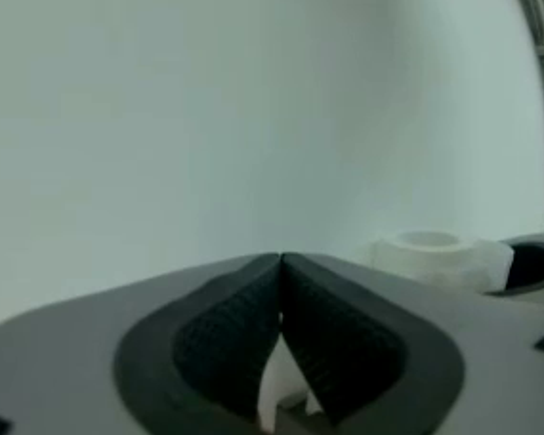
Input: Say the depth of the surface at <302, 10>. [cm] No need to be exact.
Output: 14cm.
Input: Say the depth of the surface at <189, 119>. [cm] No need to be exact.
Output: 11cm.
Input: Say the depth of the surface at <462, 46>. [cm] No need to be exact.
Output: 31cm.
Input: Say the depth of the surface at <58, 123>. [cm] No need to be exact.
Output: 8cm.
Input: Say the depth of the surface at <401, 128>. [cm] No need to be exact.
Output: 21cm.
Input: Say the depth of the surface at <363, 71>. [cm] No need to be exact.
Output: 17cm.
